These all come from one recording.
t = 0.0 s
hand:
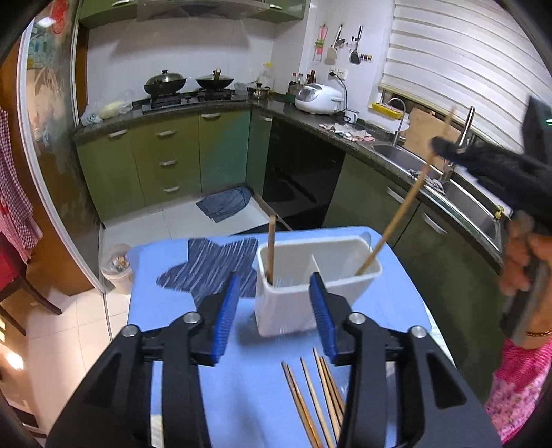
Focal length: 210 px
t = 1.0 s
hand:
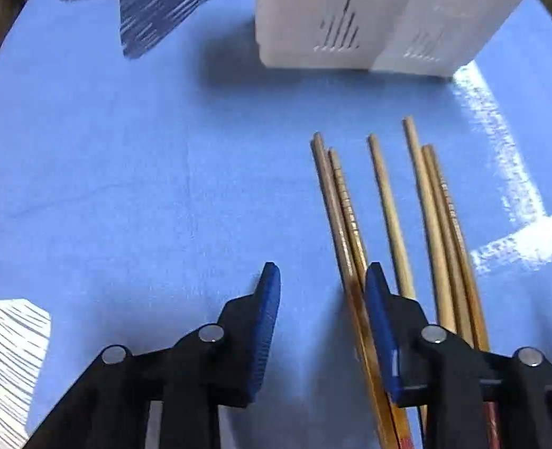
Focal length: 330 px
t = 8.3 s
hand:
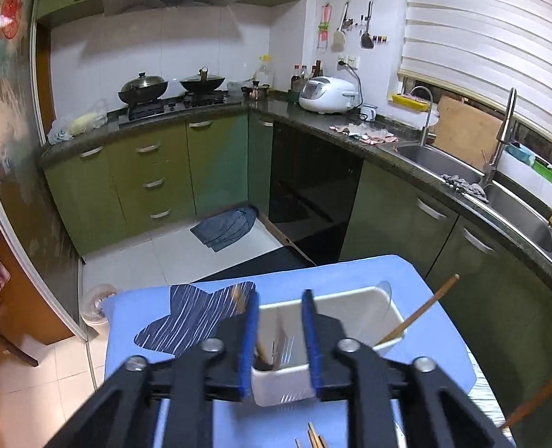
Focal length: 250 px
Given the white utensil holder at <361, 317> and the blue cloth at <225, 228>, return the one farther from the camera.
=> the blue cloth
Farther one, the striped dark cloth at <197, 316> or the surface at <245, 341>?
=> the striped dark cloth at <197, 316>
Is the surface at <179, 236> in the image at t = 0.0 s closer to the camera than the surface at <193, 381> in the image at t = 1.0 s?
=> no
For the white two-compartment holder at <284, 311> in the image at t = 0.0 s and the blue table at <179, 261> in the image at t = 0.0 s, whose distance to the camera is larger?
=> the blue table
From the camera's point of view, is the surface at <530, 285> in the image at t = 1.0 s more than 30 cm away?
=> no
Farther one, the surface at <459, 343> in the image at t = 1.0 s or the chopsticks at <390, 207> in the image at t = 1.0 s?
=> the chopsticks at <390, 207> in the image at t = 1.0 s
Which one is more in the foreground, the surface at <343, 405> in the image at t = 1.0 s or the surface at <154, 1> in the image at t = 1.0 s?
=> the surface at <343, 405> in the image at t = 1.0 s
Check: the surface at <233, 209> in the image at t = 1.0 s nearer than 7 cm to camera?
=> no
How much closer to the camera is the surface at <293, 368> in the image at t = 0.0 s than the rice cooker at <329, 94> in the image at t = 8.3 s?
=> 92.2 cm
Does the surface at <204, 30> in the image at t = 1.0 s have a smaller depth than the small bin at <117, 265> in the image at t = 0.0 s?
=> yes
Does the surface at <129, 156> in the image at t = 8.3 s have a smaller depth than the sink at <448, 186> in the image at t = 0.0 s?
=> no
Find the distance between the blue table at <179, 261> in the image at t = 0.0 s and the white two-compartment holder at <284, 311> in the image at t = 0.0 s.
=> 25.5 cm
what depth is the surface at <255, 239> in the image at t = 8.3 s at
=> 165.0 cm
